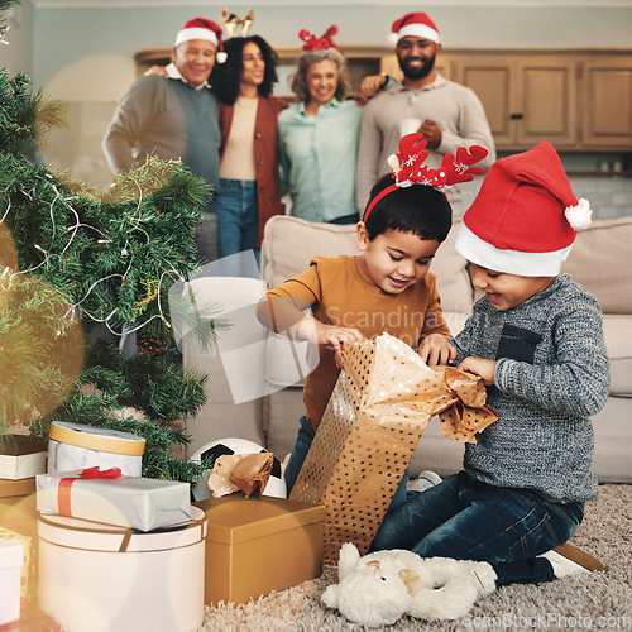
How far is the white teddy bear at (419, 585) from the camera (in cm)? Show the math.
Edge pixels: (337, 569), (495, 589)
Physical size ≈ 22.4 cm
Apparent size = √((495 - 337)² + (589 - 569)²) = 159 px
Focal length ≈ 720 px
Distance = focal length · physical size / apparent size = 720 · 22.4 / 159 = 101.4 cm
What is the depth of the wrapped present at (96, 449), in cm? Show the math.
Edge pixels: (47, 446), (144, 449)
Physical size ≈ 13.9 cm
Apparent size = √((144 - 47)² + (449 - 446)²) = 97 px
Distance = focal length · physical size / apparent size = 720 · 13.9 / 97 = 103.2 cm
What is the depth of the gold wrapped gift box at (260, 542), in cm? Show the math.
Edge pixels: (205, 547), (323, 547)
Physical size ≈ 17.7 cm
Apparent size = 323 - 205 = 118 px
Distance = focal length · physical size / apparent size = 720 · 17.7 / 118 = 108.0 cm
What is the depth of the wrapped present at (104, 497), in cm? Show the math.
Edge pixels: (36, 491), (191, 510)
Physical size ≈ 19.8 cm
Apparent size = √((191 - 36)² + (510 - 491)²) = 156 px
Distance = focal length · physical size / apparent size = 720 · 19.8 / 156 = 91.4 cm
